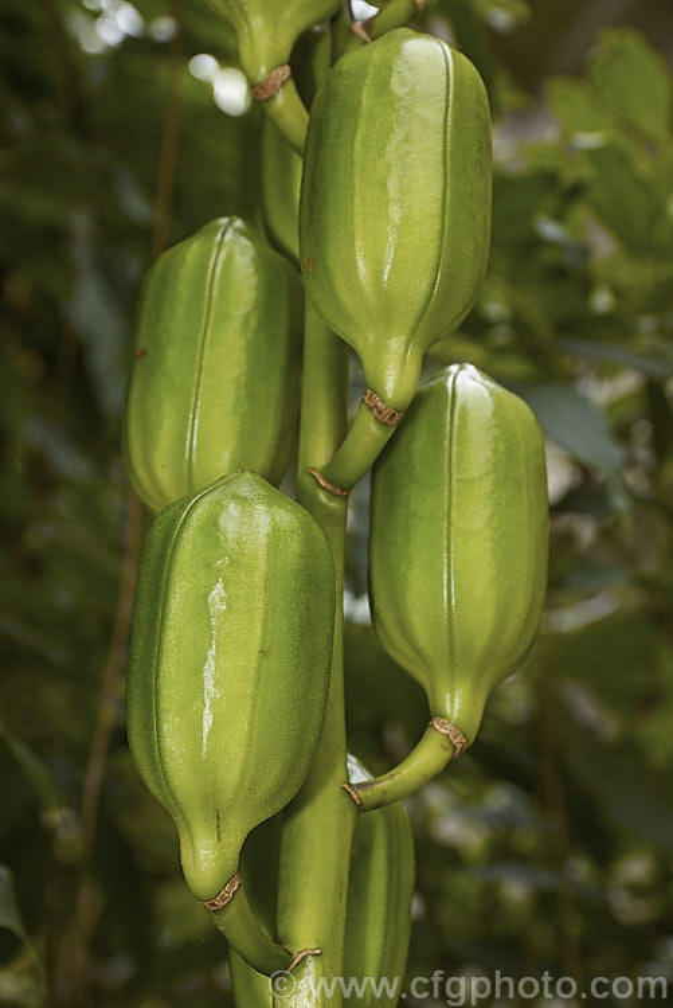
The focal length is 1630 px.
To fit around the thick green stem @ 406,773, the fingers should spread 0.5 cm.
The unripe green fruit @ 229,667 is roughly 2.8 cm across.
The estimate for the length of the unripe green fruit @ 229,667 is 6.2 cm.
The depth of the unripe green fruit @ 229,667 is 23.4 cm.
